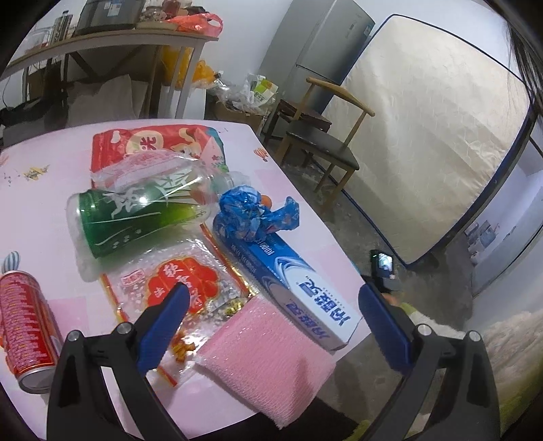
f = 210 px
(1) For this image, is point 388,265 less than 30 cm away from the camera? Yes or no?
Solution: no
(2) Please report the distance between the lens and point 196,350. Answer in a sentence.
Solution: Looking through the camera, point 196,350 is about 15.0 cm away.
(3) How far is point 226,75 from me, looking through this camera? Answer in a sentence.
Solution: Point 226,75 sits 158.0 cm from the camera.
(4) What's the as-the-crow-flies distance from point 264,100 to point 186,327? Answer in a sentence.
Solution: The vector from point 264,100 to point 186,327 has a length of 173.7 cm.
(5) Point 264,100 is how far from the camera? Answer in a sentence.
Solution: In camera coordinates, point 264,100 has a depth of 146.9 cm.
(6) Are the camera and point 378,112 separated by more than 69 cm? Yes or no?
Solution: yes
